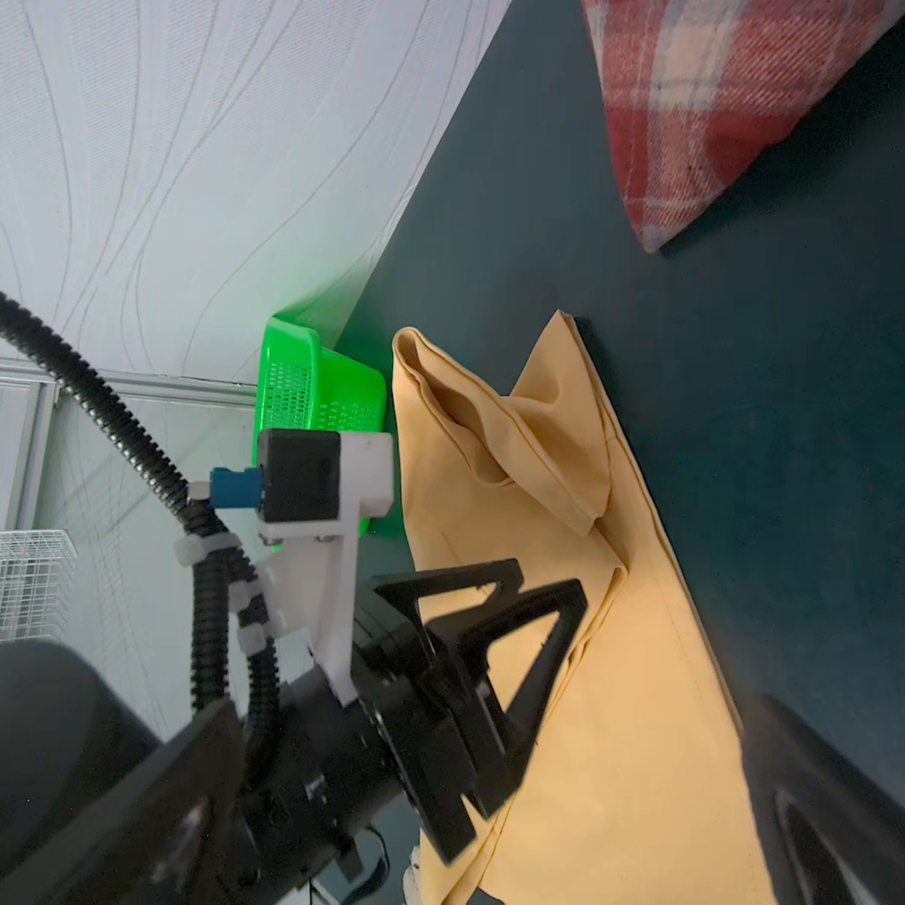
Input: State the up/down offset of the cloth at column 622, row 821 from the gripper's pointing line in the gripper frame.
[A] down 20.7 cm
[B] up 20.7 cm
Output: A
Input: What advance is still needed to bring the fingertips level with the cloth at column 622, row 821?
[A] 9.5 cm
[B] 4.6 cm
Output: A
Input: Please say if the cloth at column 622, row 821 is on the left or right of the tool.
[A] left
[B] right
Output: B
